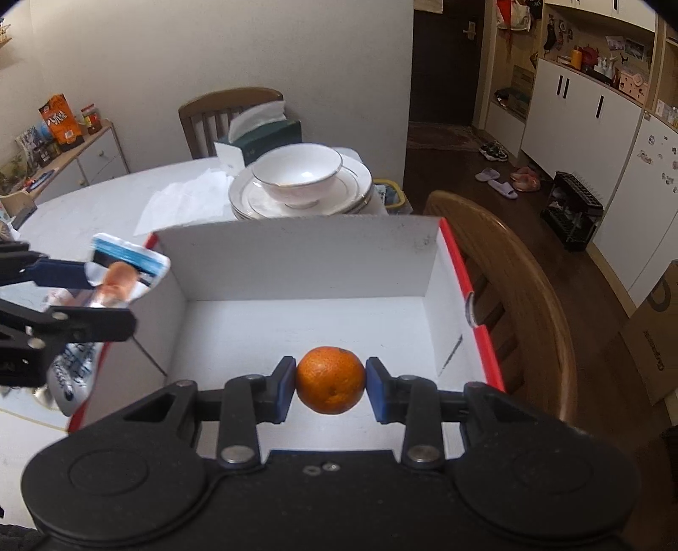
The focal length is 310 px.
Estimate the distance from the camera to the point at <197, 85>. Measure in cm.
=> 97.9 centimetres
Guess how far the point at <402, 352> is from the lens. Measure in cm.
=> 30.0 centimetres
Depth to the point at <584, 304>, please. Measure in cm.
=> 123.7 centimetres
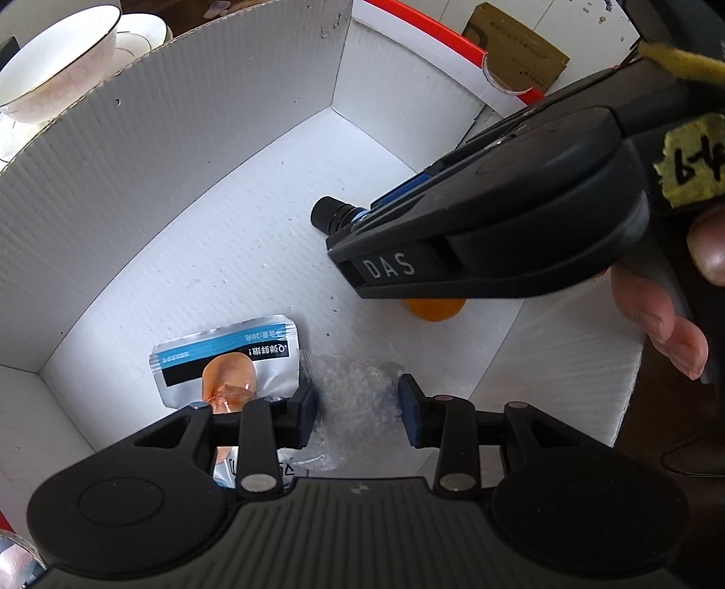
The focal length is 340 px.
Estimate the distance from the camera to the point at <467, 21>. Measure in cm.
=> 111.7 centimetres
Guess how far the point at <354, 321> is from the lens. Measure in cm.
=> 18.7 centimetres
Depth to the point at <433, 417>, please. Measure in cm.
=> 10.2 centimetres
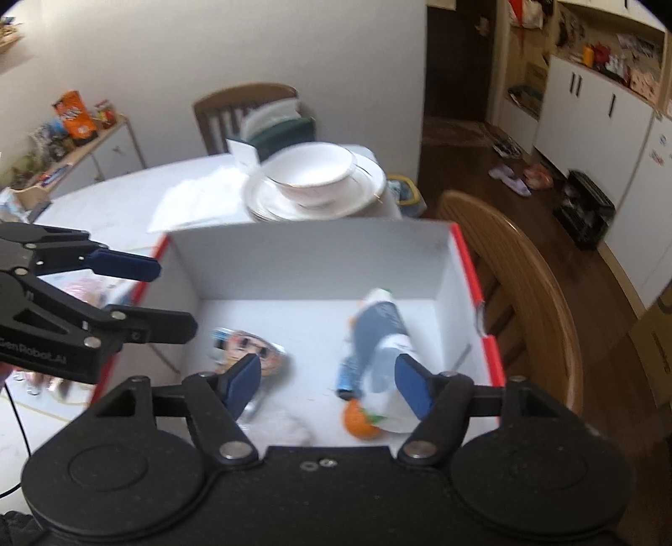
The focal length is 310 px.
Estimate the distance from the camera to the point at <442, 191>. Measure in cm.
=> 178.3 centimetres
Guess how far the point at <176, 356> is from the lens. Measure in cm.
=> 29.5 centimetres
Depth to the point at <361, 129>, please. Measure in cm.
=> 120.0 centimetres
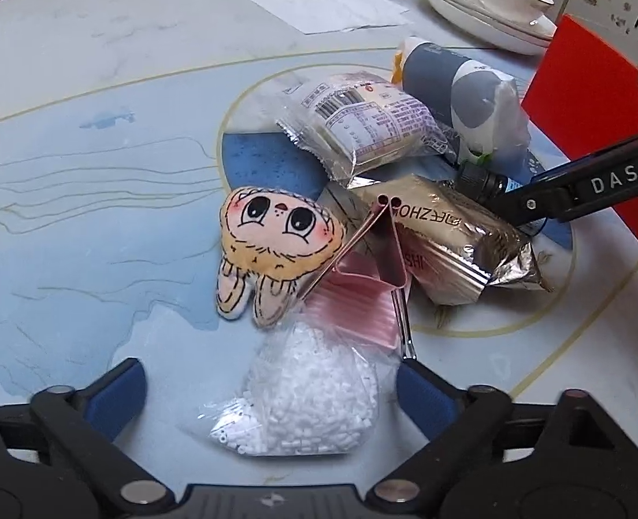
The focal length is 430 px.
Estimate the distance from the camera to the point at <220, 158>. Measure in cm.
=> 23.7 centimetres
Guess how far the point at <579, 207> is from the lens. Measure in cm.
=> 17.0 centimetres
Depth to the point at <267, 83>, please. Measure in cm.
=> 29.7 centimetres
